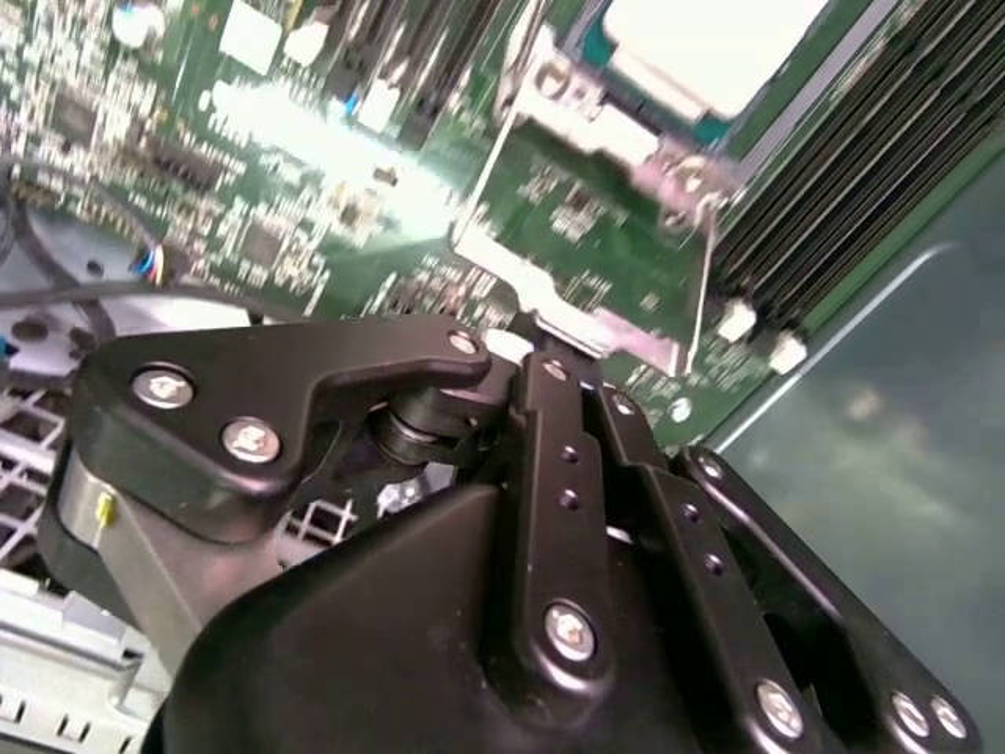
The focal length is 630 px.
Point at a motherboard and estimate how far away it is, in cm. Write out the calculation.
Location: (647, 176)
Edges: (98, 223), (922, 223)
Apparent size = 922 - 98 = 824 px
Physical size ≈ 24.6 cm
Depth = focal length × physical size / apparent size = 630 × 24.6 / 824 = 18.8 cm
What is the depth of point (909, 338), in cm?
17.0
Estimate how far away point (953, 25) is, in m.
0.152
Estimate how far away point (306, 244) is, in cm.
19.0
